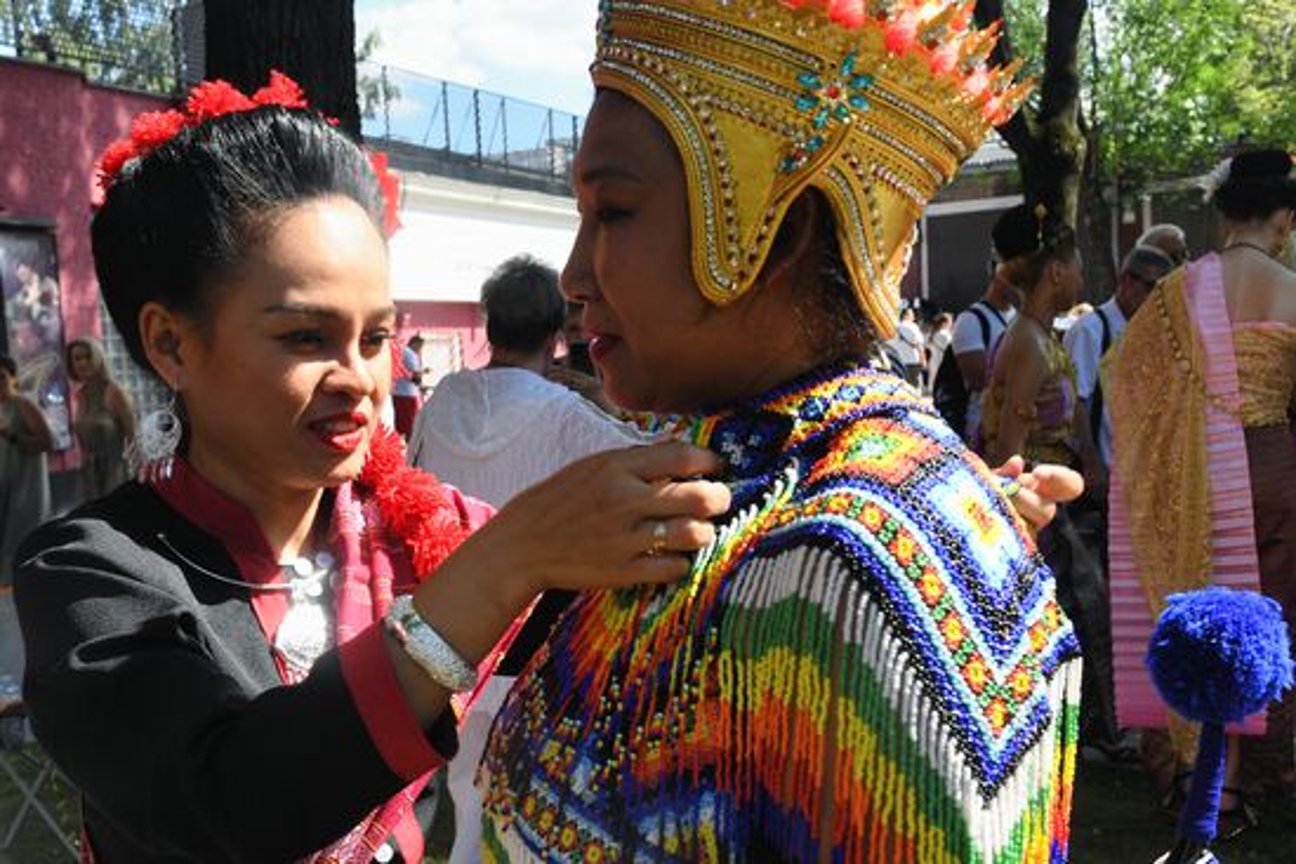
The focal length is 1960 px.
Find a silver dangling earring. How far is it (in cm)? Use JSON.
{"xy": [156, 443], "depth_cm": 126.3}
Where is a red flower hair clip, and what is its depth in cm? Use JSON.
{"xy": [220, 107], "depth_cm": 128.5}
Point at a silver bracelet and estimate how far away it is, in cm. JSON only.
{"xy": [427, 646], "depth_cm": 98.1}
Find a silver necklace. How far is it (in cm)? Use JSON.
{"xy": [300, 606], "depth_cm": 125.0}
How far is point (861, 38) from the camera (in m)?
0.977
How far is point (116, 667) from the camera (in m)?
1.060
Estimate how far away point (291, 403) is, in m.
1.190
